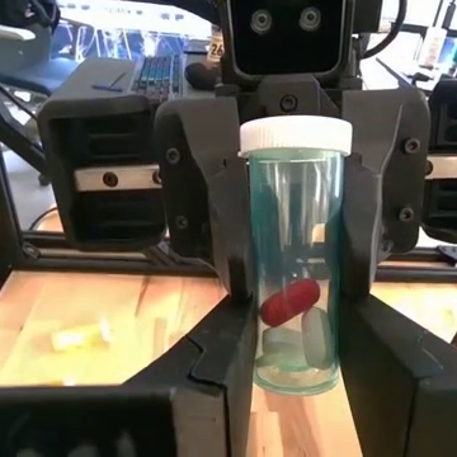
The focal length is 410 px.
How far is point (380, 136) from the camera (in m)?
0.14
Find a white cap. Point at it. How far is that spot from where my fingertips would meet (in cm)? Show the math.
Where the fingertips would meet: at (298, 299), depth ~ 10.9 cm
White cap: at (314, 132), depth ~ 10.0 cm
Forward = object depth - fingertip depth = 10.0 - 10.9 = -0.9 cm
Right of the fingertips ~ 0.3 cm
Down from the fingertips ~ -4.2 cm
Distance = sqrt(forward**2 + right**2 + down**2) = sqrt((-0.9)**2 + 0.3**2 + (-4.2)**2) = 4.3 cm
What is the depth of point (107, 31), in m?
3.04
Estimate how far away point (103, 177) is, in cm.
16.1
